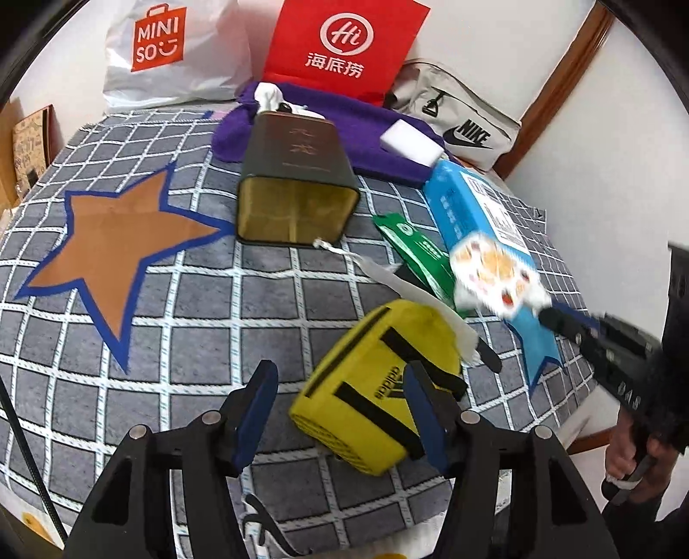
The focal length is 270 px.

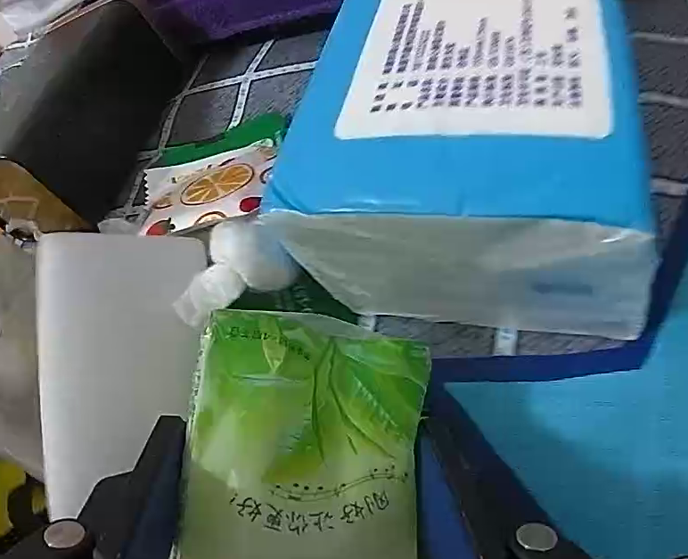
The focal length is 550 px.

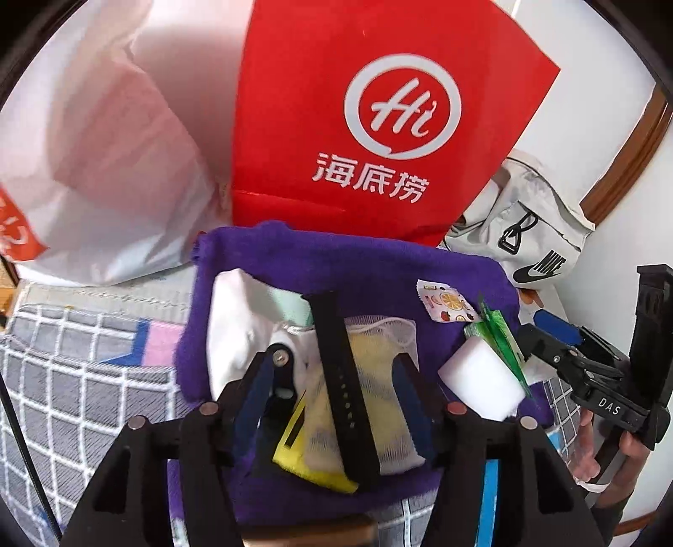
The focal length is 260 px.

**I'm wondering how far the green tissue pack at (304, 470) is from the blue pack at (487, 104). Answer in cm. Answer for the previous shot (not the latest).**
8.6

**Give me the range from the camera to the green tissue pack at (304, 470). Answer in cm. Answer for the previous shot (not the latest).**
10.1

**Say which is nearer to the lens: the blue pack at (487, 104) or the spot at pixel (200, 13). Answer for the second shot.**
blue pack at (487, 104)

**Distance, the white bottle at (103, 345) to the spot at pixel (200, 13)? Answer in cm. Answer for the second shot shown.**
20.2

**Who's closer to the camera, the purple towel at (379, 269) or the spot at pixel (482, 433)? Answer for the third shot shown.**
spot at pixel (482, 433)

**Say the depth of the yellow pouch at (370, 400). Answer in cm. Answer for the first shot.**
13.5

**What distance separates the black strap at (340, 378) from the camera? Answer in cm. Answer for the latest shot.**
15.2

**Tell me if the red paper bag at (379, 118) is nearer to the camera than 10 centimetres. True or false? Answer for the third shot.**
False

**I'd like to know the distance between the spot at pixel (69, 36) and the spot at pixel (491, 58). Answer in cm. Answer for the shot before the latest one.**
22.2

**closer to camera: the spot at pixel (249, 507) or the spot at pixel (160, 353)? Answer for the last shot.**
spot at pixel (249, 507)

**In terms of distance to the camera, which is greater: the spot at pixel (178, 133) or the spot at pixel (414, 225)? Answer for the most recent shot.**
spot at pixel (414, 225)

